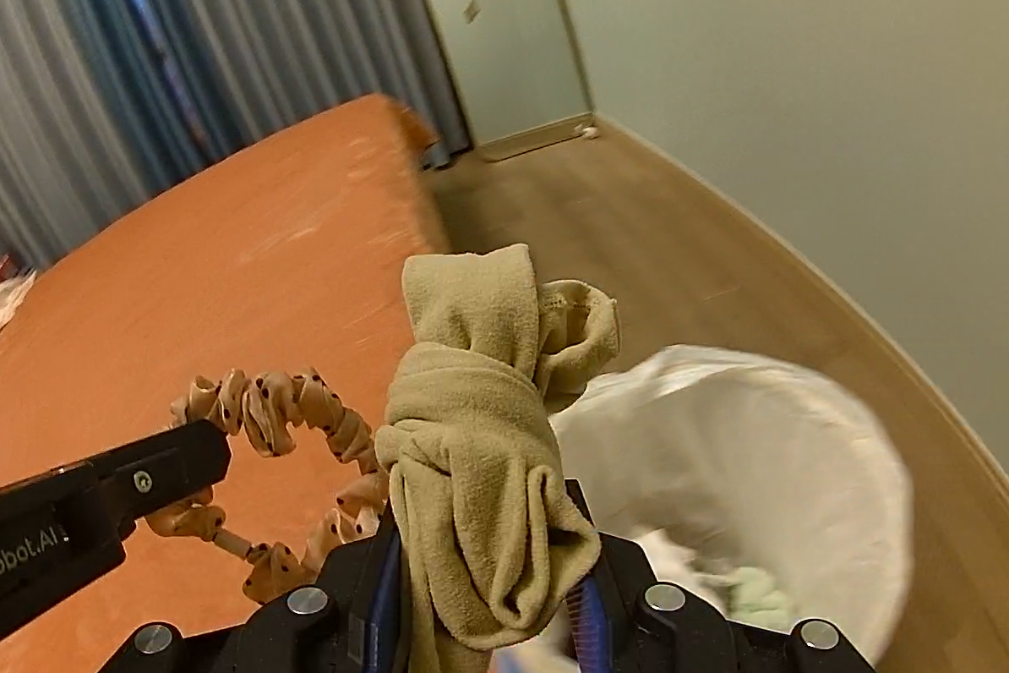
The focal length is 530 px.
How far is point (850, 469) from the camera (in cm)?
27.8
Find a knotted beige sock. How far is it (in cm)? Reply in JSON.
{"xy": [475, 464], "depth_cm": 8.9}
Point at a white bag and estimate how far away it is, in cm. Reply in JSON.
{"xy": [762, 456], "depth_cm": 35.0}
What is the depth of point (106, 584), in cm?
37.6
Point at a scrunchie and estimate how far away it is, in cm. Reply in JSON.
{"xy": [280, 413], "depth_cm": 13.4}
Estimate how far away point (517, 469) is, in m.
0.09
